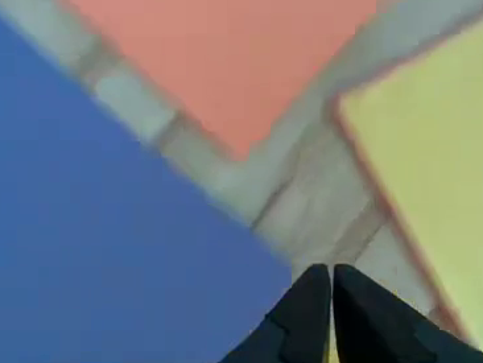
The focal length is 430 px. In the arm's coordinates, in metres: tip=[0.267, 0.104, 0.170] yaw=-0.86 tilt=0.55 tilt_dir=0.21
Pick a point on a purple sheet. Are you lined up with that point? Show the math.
Purple sheet: at (27, 222)
Where the gripper would land: (238, 275)
Offset right in the picture ≈ -0.118 m
Offset up in the picture ≈ 0.030 m
Picture right, in the arm's axes = (cos(yaw), sin(yaw)) = (cos(-0.86), sin(-0.86)) = (0.652, -0.758)
Picture up, in the arm's axes = (-sin(yaw), cos(yaw)) = (0.758, 0.652)
Move = offset right · picture right + offset up · picture up = -0.118 · (0.652, -0.758) + 0.030 · (0.758, 0.652) = (-0.054, 0.109) m
Goal = tip + move = (0.267, 0.104) + (-0.054, 0.109) = (0.213, 0.213) m
Distance to move = √((-0.054)² + 0.109²) = 0.122 m
Lined up (within 0.02 m)? 0.122 ≥ 0.02, so no
